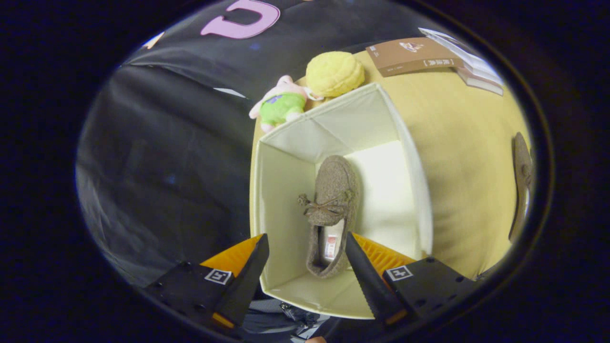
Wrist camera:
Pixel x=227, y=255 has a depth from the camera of 96 millimeters.
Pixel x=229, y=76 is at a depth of 568 millimeters.
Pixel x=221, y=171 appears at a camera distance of 577 millimeters.
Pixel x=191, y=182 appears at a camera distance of 475 millimeters.
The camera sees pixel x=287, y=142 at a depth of 235 millimeters.
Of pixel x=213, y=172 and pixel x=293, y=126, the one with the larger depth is pixel x=213, y=172.
